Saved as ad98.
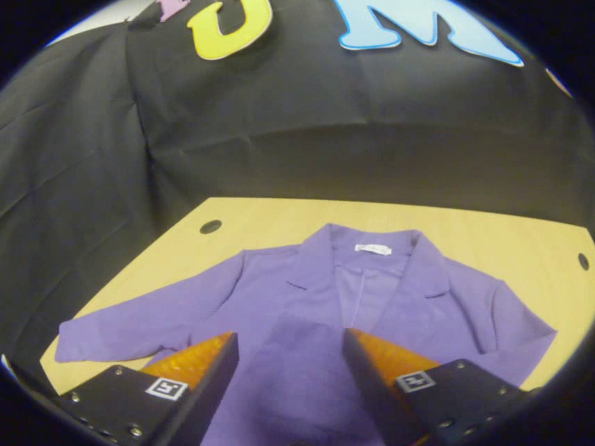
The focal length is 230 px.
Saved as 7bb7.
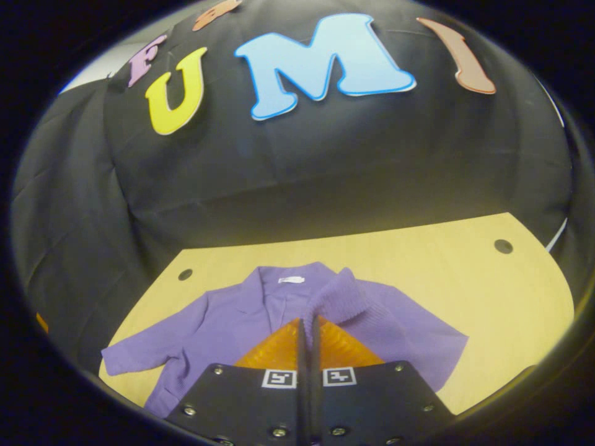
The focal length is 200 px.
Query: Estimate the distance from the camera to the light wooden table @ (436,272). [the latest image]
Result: around 306 mm
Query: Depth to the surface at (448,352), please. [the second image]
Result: around 133 mm
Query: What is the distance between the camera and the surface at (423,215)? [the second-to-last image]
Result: around 375 mm
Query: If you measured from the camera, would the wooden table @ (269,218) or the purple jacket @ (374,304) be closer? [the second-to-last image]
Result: the purple jacket
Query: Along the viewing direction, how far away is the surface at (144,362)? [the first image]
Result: around 179 mm
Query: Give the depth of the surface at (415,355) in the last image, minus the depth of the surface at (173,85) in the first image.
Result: -303 mm
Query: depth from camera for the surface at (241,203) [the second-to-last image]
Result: around 579 mm
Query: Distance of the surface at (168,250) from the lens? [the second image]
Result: around 762 mm
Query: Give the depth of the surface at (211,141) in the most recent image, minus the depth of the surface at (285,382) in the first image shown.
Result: 291 mm
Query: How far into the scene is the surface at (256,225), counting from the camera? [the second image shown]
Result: around 552 mm
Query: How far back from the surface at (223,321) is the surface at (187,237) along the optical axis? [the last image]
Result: around 347 mm
